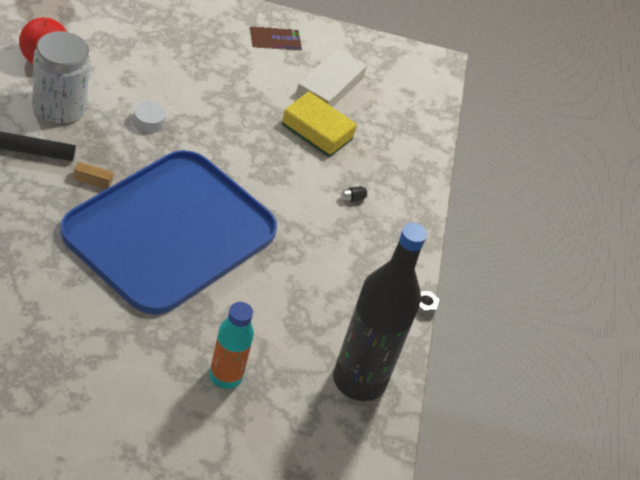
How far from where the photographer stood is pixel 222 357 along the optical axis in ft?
5.387

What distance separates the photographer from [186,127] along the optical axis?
1.997 metres

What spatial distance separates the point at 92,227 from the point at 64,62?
0.814 ft

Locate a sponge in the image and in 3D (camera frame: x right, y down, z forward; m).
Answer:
(319, 124), at (-0.001, -0.181, 2.009)

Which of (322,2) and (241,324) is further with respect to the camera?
(322,2)

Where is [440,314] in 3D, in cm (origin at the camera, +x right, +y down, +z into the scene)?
(26.4, 16.3, 280.5)

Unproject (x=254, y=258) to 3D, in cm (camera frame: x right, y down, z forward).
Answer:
(-9.4, 2.7, 184.6)

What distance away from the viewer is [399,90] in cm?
215.5

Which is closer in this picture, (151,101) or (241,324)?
(241,324)

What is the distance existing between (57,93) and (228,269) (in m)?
0.375

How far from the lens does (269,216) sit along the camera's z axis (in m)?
1.893

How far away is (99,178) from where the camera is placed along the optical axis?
1.865 metres

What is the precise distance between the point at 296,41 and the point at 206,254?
0.520 m

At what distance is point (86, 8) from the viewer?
213.8 centimetres

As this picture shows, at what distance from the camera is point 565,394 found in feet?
8.939

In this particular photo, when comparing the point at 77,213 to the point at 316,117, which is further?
the point at 316,117

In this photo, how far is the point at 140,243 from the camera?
181.9 cm

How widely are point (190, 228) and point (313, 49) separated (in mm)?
481
